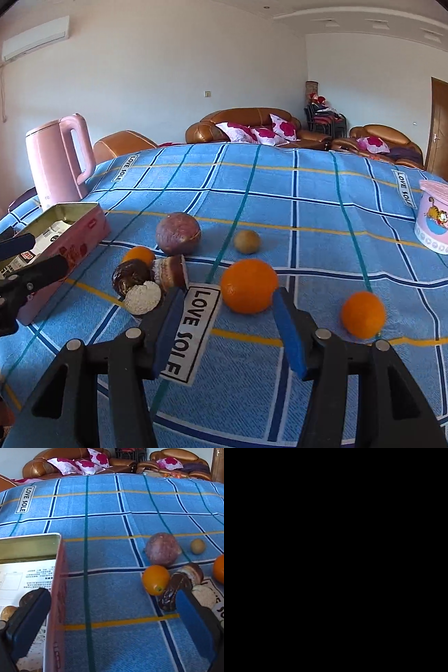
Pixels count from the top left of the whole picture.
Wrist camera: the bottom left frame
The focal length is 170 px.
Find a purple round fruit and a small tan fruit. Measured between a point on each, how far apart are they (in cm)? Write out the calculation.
Purple round fruit: at (162, 549), depth ≈ 21.0 cm
Small tan fruit: at (197, 546), depth ≈ 24.9 cm
Offset across the image ≈ 7.2 cm
Depth offset = 24.9 - 21.0 = 3.9 cm
Total distance = sqrt(offset across the image^2 + depth offset^2) = sqrt(7.2^2 + 3.9^2) = 8.2 cm
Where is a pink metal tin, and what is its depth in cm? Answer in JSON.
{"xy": [58, 576], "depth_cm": 16.3}
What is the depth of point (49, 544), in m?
0.225
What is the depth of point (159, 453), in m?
3.370
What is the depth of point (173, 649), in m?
0.133
